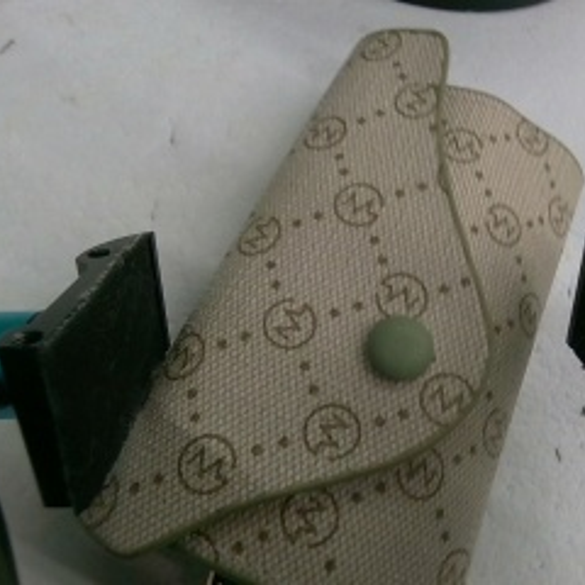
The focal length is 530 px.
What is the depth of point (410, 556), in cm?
8.0
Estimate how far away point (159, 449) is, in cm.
7.4
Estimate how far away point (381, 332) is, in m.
0.08
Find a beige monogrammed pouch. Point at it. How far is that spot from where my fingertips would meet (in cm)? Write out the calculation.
Where the fingertips would meet: pixel (367, 323), depth ≈ 11.2 cm
Beige monogrammed pouch: pixel (303, 469), depth ≈ 7.9 cm
Ahead = object depth − fingertip depth = 7.9 − 11.2 = -3.3 cm
Right of the fingertips ≈ -1.2 cm
Down from the fingertips ≈ 2.0 cm
Total distance = √(ahead² + right² + down²) = √((-3.3)² + (-1.2)² + 2.0²) = 4.0 cm
